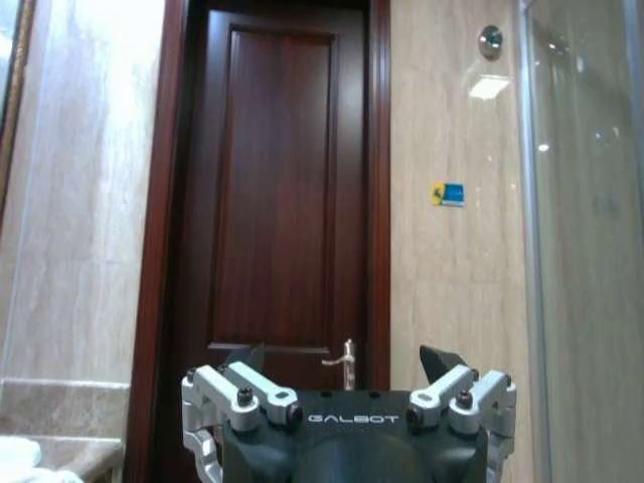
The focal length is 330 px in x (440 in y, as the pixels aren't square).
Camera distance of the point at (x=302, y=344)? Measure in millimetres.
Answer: 1139 millimetres
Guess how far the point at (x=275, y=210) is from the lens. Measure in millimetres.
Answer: 1179 millimetres
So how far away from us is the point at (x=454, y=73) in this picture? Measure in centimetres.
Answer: 121.2 centimetres
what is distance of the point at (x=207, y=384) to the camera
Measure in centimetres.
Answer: 15.0 centimetres
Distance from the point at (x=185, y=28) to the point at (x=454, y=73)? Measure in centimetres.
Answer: 96.8 centimetres
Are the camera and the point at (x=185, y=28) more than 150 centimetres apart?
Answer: No
